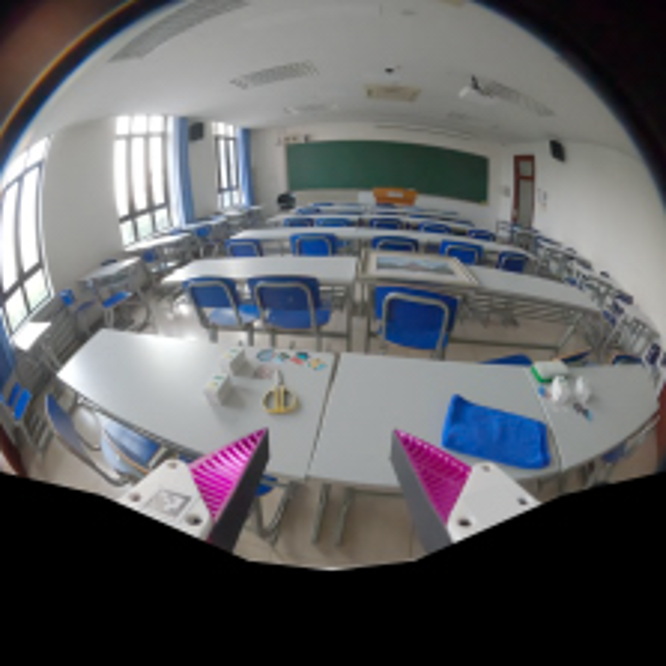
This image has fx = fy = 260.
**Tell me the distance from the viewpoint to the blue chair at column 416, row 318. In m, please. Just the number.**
1.17

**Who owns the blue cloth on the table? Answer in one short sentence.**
The photo can't show who owns the blue cloth.

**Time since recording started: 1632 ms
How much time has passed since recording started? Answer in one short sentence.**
1632 ms have passed since recording started.

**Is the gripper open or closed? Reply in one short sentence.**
The gripper is open, with a wide gap between its two fingers.

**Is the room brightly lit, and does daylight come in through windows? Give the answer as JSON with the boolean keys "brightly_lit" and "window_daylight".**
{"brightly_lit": true, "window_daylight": true}

